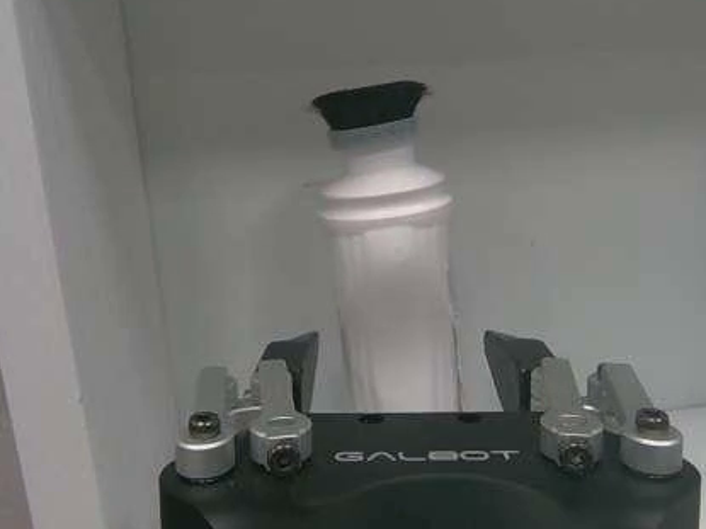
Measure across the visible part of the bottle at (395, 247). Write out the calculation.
Physical size ~ 3.2 cm
Opposite edges: (336, 252), (448, 243)
Size in pixels = sqrt((448 - 336)**2 + (252 - 243)**2) = 112 px
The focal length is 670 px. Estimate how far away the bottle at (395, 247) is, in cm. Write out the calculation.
Depth = focal length * physical size / size in pixels = 670 * 3.2 / 112 = 19.1 cm
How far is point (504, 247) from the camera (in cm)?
25.1
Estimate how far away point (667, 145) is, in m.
0.25
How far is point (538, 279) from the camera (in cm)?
25.5
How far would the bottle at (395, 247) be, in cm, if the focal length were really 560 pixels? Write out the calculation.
Depth = focal length * physical size / size in pixels = 560 * 3.2 / 112 = 16.0 cm
